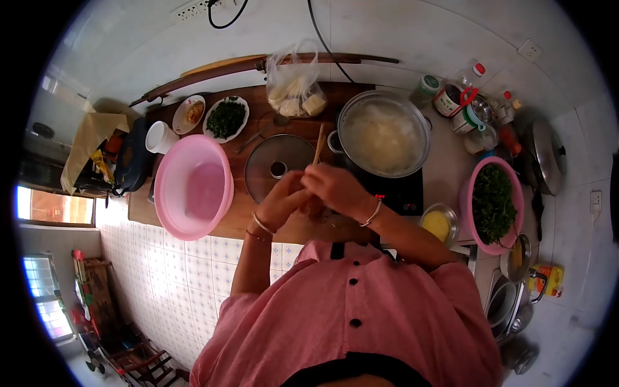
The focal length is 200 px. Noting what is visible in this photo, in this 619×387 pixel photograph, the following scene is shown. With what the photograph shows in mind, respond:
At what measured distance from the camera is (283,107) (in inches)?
24.37

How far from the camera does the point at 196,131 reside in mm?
646

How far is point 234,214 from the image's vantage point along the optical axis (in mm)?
621

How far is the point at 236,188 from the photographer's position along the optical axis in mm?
635

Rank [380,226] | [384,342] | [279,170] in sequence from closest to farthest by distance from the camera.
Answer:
[384,342]
[380,226]
[279,170]

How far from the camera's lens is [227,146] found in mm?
664

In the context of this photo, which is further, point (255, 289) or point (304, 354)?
point (255, 289)

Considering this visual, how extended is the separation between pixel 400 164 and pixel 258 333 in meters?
0.53

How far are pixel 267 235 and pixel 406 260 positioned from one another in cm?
26.5

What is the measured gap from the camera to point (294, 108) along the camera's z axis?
608mm

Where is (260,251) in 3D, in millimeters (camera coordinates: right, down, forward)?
(-120, 102, 360)

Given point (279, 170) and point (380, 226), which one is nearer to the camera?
point (380, 226)

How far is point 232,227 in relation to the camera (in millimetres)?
609

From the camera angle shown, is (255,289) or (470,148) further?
(470,148)

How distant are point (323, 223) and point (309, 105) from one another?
39.4 cm

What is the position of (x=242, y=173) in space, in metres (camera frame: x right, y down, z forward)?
(-0.280, -0.086, 0.641)

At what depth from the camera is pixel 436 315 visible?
0.598ft

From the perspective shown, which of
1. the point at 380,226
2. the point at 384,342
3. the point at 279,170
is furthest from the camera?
the point at 279,170

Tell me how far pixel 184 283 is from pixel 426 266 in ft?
6.50

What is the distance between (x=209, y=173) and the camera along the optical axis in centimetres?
63.7

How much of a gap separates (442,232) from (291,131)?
0.64m

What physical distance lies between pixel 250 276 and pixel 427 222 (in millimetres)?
573

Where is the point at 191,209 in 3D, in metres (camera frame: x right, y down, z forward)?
(-0.493, 0.043, 0.625)
